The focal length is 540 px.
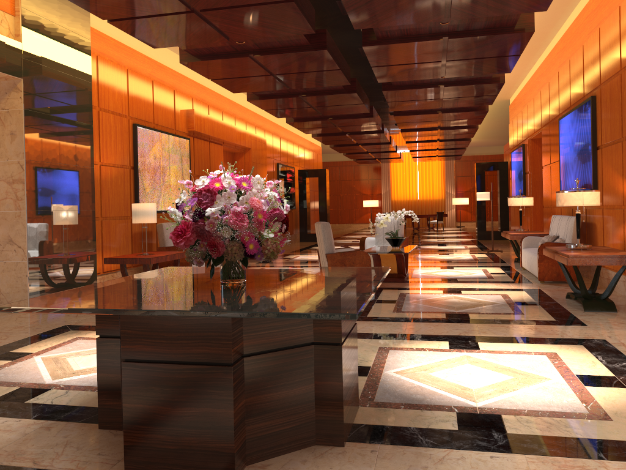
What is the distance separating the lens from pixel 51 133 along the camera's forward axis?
6.80 metres

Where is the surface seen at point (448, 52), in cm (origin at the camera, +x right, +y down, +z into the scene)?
(190, -225, 758)

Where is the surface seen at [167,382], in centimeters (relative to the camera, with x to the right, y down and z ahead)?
(-63, 73, 234)

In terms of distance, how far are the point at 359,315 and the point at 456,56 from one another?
6.62 metres

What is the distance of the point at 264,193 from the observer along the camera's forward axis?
296cm

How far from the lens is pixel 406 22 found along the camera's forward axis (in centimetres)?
633

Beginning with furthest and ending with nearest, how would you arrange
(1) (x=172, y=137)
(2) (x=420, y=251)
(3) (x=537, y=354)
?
(2) (x=420, y=251) > (1) (x=172, y=137) > (3) (x=537, y=354)

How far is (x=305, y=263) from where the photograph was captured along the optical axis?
1132 cm

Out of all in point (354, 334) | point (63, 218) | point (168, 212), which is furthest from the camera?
point (63, 218)

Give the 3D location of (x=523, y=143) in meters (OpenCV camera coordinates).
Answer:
(5.16, -1.71, 13.27)

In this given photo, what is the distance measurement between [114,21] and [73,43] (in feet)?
5.13

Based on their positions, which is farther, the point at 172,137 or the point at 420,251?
the point at 420,251

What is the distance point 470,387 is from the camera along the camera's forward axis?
134 inches

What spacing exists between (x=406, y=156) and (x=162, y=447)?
27.8 m

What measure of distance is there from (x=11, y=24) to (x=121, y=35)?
2.39 meters

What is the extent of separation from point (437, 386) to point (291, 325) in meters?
1.37

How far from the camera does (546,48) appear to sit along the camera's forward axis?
10610 millimetres

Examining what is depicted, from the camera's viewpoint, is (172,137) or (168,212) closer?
(168,212)

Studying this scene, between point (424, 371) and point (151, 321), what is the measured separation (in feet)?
6.91

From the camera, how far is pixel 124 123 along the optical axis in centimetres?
853

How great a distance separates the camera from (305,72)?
8552mm

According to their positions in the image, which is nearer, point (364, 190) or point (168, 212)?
point (168, 212)

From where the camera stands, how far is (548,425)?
9.13 feet
